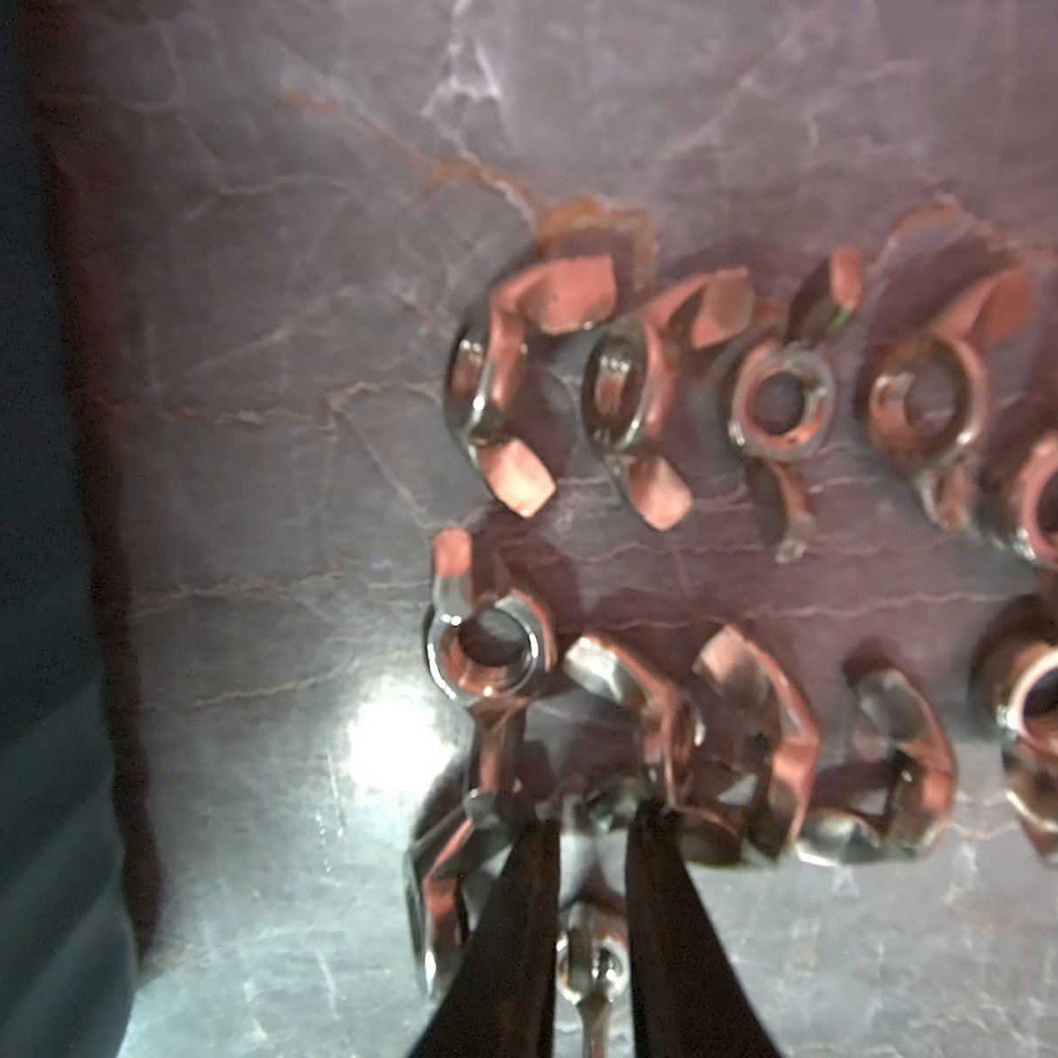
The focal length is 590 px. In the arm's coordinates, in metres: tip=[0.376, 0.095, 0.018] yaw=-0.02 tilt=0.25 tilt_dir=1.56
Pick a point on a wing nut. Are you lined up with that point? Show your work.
Wing nut: at (592, 972)
Where the gripper would land: (588, 830)
Error right in the image ≈ 0.000 m
Error up in the image ≈ -0.025 m
Image right, in the arm's axes = (cos(yaw), sin(yaw)) = (cos(-0.02), sin(-0.02)) = (1.000, -0.020)
Image up, in the arm's axes = (-sin(yaw), cos(yaw)) = (0.020, 1.000)
Move = error right × image right + error up × image up = 0.000 × (1.000, -0.020) + (-0.025) × (0.020, 1.000) = (-0.001, -0.025) m
New position = tip + move = (0.376, 0.095) + (-0.001, -0.025) = (0.375, 0.070) m
Length of the move = √((-0.001)² + (-0.025)²) = 0.025 m
Lined up (within 0.02 m)? 0.025 ≥ 0.02, so no
